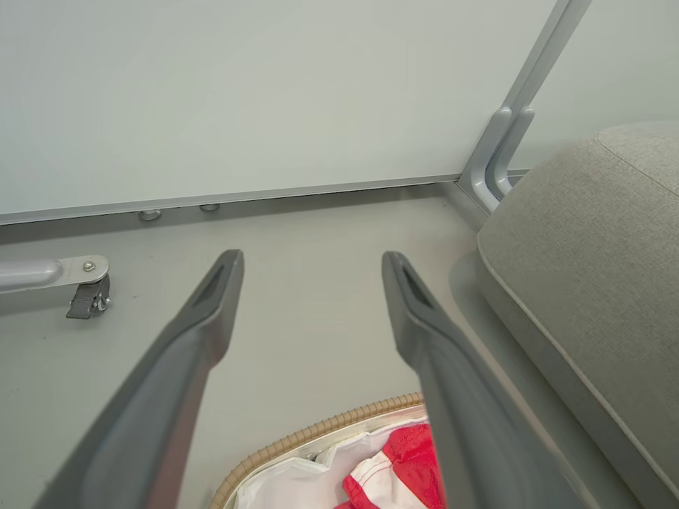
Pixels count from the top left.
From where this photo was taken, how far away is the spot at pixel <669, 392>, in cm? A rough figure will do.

About 36 cm

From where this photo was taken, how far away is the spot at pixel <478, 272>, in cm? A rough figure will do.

About 57 cm

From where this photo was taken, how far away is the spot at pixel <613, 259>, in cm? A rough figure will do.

About 39 cm

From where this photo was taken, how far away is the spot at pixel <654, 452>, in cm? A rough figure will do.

About 38 cm

